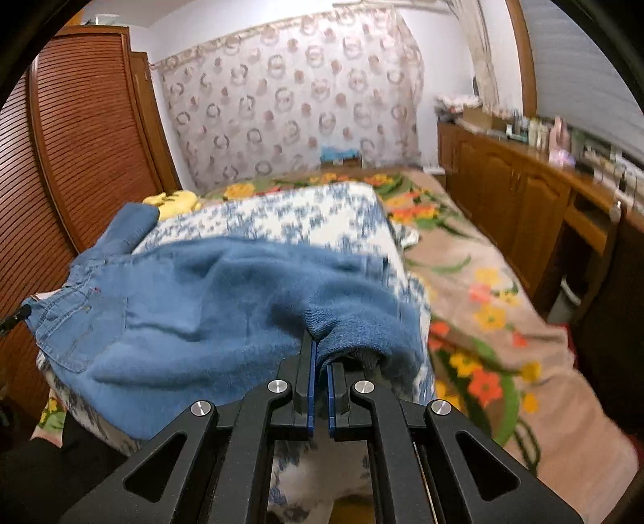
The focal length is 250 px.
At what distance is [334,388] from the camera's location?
0.083 meters

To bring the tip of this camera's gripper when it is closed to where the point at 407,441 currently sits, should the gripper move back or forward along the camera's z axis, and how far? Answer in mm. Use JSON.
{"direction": "back", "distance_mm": 73}

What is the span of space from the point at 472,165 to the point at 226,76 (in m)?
2.028

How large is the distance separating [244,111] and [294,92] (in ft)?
1.437

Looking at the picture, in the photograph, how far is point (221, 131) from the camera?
181.3cm

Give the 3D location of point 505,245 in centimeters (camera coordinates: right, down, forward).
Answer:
(107.1, -18.8, 115.2)

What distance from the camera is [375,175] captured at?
133.2cm

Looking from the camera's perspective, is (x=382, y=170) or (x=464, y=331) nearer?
(x=464, y=331)

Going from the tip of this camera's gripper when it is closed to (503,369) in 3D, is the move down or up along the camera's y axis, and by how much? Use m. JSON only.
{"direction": "down", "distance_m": 0.147}

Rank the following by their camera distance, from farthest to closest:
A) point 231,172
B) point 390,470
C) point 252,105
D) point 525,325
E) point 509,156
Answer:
point 231,172, point 252,105, point 509,156, point 525,325, point 390,470

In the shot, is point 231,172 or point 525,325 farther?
point 231,172

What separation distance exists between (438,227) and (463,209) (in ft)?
3.452

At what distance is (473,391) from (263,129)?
219.3 cm

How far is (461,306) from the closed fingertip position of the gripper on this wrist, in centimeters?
52.3

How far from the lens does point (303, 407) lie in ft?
0.249

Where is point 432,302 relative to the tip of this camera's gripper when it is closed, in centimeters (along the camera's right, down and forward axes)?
(26.8, 2.3, 42.6)

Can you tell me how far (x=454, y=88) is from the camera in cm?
142.7

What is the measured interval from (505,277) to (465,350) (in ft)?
0.985

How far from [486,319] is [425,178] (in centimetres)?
104.4

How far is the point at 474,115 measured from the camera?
1176 millimetres

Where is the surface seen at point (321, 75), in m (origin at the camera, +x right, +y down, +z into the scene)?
(0.019, -1.597, 1.521)

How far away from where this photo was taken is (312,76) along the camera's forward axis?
5.020 ft

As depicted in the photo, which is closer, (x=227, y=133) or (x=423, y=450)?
(x=423, y=450)

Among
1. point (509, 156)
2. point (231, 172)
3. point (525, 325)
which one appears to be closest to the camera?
point (525, 325)

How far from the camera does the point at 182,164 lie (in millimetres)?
1997

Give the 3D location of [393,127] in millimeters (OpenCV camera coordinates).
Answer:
(608, -1229, 1731)

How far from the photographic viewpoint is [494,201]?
3.886ft
